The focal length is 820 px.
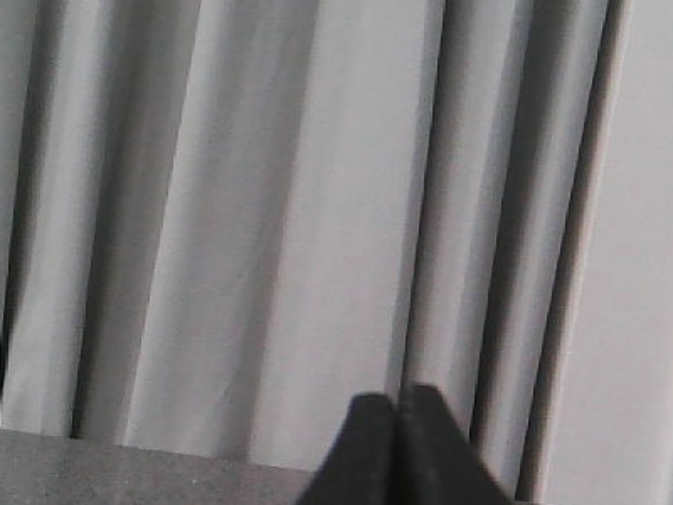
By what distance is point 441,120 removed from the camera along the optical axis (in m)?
0.778

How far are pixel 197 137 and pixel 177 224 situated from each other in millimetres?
82

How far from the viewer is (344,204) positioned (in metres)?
0.780

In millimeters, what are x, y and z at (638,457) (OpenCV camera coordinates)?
(293, 199, 790)

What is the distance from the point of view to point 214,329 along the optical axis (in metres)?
0.790

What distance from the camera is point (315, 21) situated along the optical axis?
0.782 metres

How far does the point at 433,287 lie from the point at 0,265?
0.402m

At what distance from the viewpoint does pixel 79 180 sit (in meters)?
0.773

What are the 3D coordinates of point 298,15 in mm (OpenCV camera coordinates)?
(-35, -222, 774)

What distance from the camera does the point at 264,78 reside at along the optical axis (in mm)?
779

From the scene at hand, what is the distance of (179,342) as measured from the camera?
78.7cm

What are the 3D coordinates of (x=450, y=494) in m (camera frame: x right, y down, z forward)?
(0.012, 0.025, 0.085)

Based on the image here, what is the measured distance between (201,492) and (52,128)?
0.360 m

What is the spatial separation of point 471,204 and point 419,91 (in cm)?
11.7

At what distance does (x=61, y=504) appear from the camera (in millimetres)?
646

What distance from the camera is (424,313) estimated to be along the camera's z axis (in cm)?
79.5

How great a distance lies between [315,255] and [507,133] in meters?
0.216

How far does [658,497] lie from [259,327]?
16.47 inches
